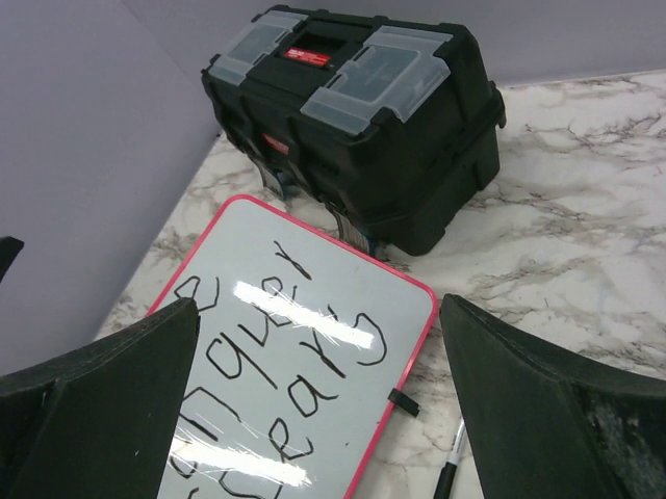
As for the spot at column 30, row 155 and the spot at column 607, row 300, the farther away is the spot at column 30, row 155.
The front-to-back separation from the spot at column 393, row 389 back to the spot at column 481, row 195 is 0.118 metres.
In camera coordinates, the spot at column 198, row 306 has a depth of 0.450 metres.
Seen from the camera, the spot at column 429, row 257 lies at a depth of 0.522 metres.
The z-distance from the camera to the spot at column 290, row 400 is 0.419 metres.
